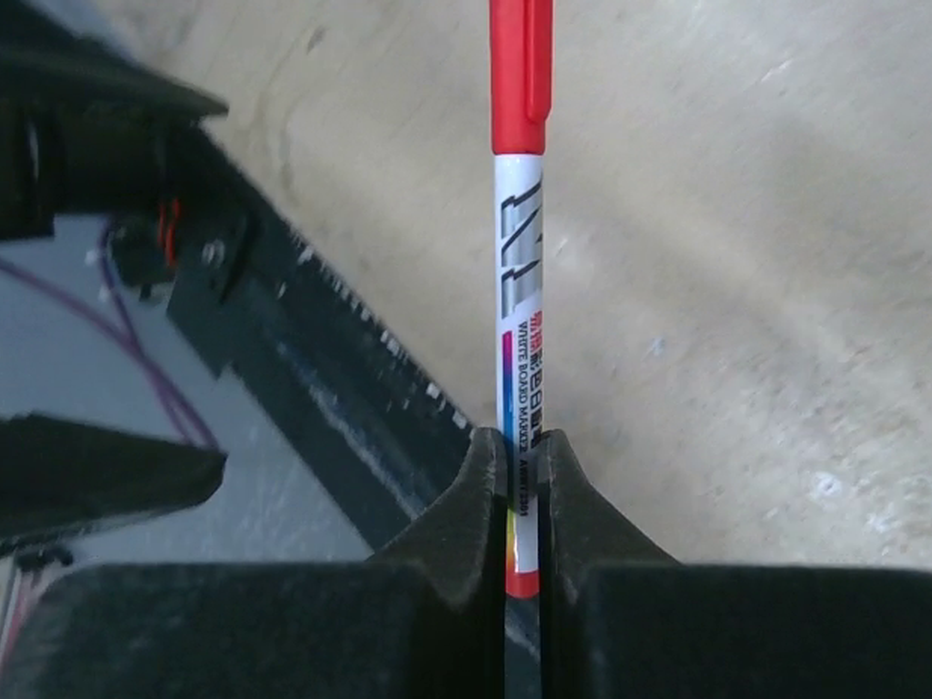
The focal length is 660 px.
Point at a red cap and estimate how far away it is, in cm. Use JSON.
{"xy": [521, 104], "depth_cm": 12.7}
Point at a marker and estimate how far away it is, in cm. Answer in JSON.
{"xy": [521, 64], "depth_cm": 12.4}
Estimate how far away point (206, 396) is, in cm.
44.0
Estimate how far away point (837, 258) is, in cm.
22.2
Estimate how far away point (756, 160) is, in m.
0.230
